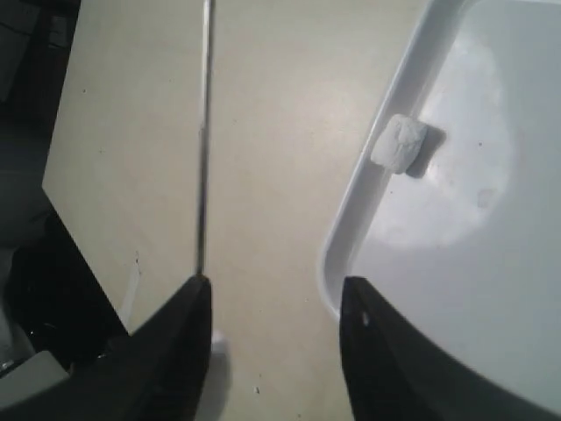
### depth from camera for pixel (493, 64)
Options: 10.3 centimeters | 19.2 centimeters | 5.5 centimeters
19.2 centimeters

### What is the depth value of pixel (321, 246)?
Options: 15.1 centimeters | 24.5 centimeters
24.5 centimeters

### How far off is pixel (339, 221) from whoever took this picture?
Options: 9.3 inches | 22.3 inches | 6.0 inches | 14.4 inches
9.3 inches

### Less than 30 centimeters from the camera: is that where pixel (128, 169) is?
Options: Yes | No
No

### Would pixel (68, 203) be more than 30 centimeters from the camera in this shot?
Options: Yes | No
Yes

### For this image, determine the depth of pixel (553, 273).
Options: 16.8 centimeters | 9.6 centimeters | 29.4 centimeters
16.8 centimeters

